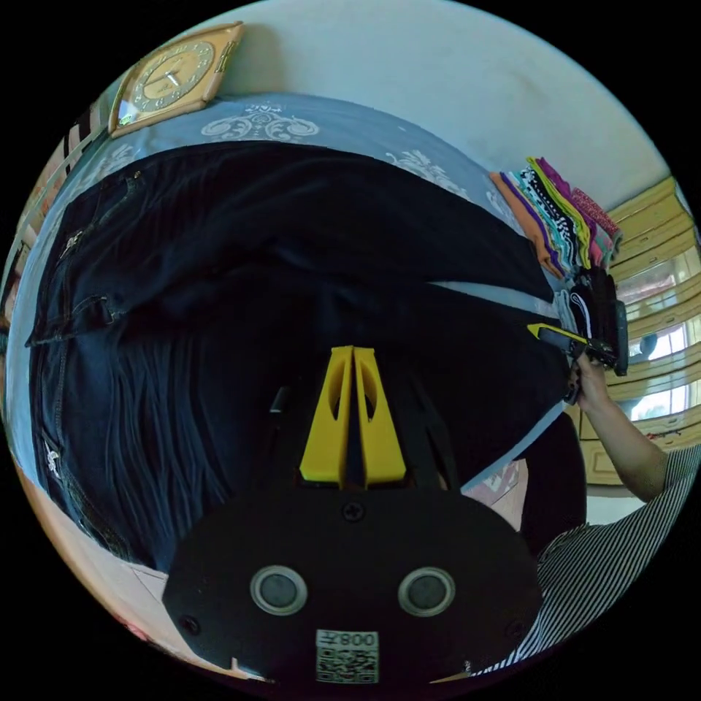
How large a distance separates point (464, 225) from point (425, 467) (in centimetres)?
41.8

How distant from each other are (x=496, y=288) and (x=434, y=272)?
0.552 feet

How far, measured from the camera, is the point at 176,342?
0.129 m

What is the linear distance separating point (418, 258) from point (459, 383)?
17.2 cm

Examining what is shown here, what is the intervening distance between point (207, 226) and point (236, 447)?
0.208 metres

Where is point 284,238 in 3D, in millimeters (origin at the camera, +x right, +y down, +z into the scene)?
(-70, -118, 180)

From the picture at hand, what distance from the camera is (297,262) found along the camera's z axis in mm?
184

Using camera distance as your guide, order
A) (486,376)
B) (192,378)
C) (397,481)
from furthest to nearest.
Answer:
(486,376) > (192,378) > (397,481)

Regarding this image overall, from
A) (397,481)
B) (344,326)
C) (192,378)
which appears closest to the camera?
(397,481)

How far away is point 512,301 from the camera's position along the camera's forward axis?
334 mm

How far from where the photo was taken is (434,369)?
22.5 cm

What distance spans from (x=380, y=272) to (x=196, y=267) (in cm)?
18.9

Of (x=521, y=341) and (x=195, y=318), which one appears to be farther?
(x=521, y=341)

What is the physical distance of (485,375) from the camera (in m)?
0.254

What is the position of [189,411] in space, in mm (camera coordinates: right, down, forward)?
(-129, 44, 127)

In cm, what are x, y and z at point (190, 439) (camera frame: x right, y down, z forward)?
(-13.1, 6.7, 12.4)

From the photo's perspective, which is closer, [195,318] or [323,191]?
[195,318]

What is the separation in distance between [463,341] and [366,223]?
7.72 inches

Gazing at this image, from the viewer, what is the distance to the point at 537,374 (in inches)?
12.31

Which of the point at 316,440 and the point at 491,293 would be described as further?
the point at 491,293

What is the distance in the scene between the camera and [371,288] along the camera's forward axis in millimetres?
213

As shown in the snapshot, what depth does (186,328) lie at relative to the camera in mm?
134

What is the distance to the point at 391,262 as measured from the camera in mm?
231
